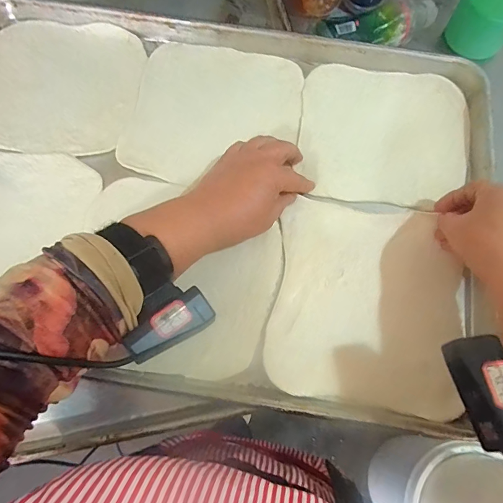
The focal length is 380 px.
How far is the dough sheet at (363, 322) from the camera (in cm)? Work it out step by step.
Edge pixels: (362, 214), (363, 405)
Actual size ~ 18.5 cm
Size in the image = sqrt((363 - 362)**2 + (405 - 214)**2) = 191 px
Distance from the camera = focal length * actual size / size in the image = 380 * 18.5 / 191 = 36.8 cm
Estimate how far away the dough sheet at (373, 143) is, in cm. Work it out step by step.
Edge pixels: (298, 137), (468, 137)
Actual size ~ 19.1 cm
Size in the image = 468 - 298 = 170 px
Distance from the camera = focal length * actual size / size in the image = 380 * 19.1 / 170 = 42.7 cm
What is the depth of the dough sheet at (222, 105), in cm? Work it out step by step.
Edge pixels: (121, 133), (298, 133)
Actual size ~ 20.3 cm
Size in the image = 298 - 121 = 177 px
Distance from the camera = focal length * actual size / size in the image = 380 * 20.3 / 177 = 43.6 cm
